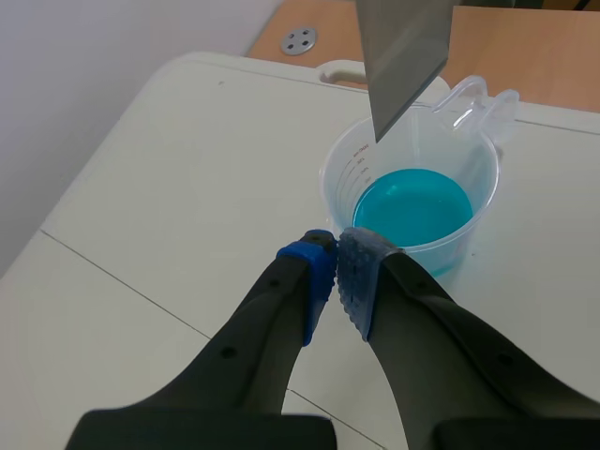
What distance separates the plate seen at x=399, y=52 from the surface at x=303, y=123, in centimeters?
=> Straight line: 24.0 centimeters.
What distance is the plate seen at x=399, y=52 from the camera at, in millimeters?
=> I'd say 117 millimeters.
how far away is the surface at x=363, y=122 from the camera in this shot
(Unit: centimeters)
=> About 23.0 centimeters.
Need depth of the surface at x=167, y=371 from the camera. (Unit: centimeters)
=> Approximately 28.6 centimeters.
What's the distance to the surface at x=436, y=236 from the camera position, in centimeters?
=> Maybe 25.0 centimeters.
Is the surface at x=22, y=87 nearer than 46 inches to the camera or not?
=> Yes
